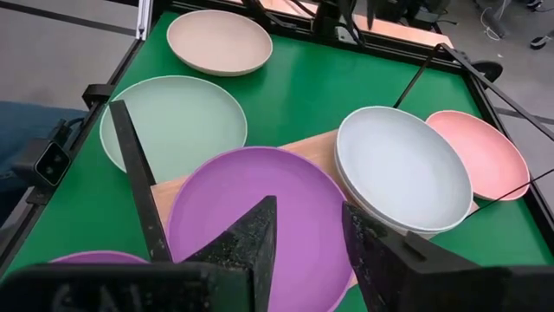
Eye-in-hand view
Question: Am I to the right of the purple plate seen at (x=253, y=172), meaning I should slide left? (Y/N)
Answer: Y

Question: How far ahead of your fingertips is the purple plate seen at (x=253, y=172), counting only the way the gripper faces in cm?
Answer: 21.6 cm or so.

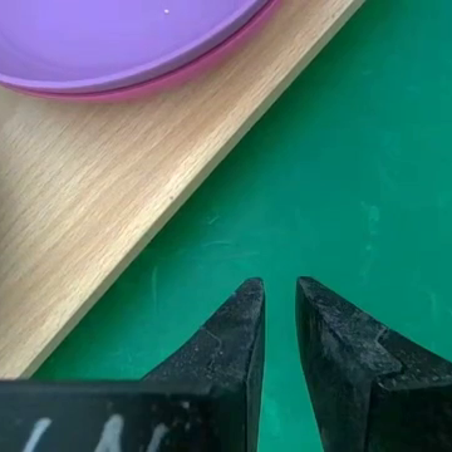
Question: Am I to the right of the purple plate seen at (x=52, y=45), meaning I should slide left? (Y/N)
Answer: Y

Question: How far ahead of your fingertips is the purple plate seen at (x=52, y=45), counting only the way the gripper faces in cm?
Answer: 10.7 cm or so.

